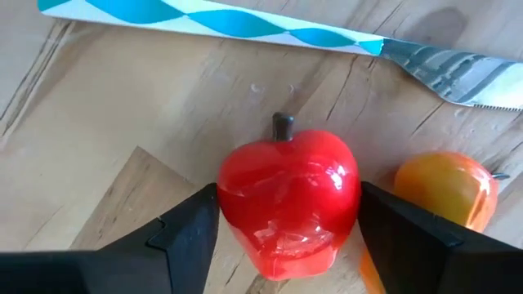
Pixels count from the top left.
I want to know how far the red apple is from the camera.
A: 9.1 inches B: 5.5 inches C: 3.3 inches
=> C
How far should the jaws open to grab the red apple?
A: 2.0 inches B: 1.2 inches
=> A
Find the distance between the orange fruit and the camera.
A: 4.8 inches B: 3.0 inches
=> B
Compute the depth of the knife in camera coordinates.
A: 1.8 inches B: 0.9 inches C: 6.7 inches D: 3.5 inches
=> D
